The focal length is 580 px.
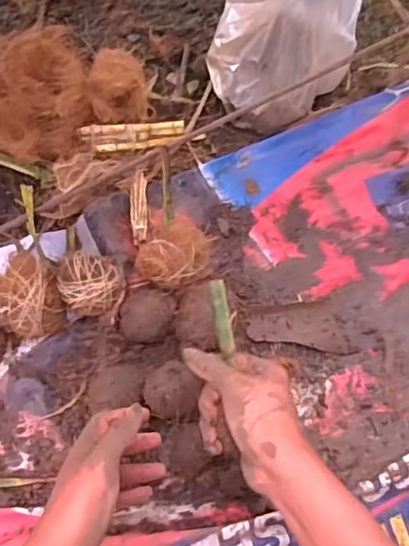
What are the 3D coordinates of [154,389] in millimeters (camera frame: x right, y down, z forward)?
(-57, 128, 632)

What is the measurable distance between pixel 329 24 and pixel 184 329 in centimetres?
39.2

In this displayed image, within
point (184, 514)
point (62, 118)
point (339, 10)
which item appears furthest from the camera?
point (62, 118)

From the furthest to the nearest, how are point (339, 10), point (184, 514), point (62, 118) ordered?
point (62, 118)
point (339, 10)
point (184, 514)

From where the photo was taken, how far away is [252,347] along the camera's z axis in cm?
72.3

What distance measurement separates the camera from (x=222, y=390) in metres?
0.485

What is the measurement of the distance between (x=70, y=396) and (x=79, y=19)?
590 mm

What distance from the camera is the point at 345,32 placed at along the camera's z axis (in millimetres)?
700

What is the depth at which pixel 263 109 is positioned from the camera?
31.63 inches

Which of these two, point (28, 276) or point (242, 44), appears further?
point (242, 44)

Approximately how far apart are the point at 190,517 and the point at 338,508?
231mm

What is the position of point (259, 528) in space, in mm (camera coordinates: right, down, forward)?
(56, 272, 625)

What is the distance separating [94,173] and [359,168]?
1.171 ft

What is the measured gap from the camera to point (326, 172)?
0.821m

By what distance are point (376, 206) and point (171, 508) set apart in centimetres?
47.0

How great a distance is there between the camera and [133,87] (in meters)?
0.785

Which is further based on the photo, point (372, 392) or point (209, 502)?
point (372, 392)

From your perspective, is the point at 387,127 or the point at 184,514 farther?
the point at 387,127

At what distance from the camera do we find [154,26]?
91.2 cm

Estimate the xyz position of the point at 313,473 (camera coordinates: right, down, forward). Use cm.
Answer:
(8.1, 15.4, 45.6)

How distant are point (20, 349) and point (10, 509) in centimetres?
18.4

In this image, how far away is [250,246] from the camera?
781mm

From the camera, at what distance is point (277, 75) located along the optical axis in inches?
31.34
